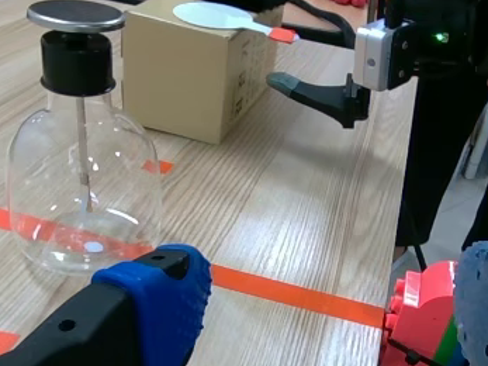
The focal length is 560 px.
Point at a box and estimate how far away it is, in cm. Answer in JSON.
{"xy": [194, 79], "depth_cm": 48.1}
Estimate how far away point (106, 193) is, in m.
0.329
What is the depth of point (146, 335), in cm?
10.8
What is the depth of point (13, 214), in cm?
32.9
